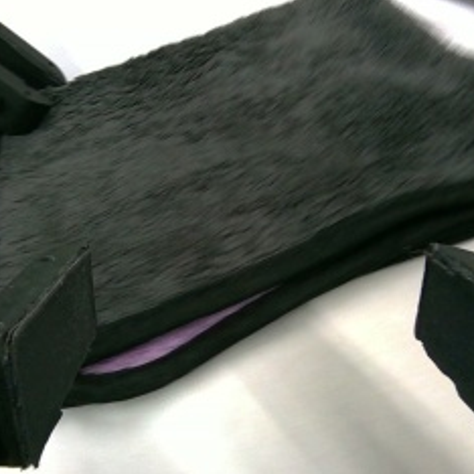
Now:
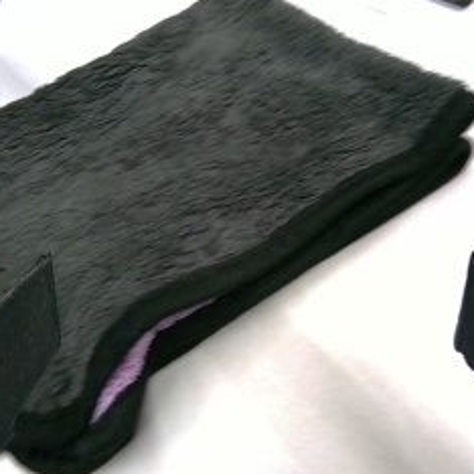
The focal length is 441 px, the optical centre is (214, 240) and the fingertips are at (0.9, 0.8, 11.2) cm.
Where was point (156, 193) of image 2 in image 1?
[210, 175]
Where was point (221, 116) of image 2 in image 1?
[293, 106]
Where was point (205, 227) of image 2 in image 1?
[248, 226]
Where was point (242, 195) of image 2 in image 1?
[294, 191]
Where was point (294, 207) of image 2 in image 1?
[348, 208]
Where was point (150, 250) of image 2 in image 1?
[193, 249]
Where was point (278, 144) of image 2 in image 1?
[345, 145]
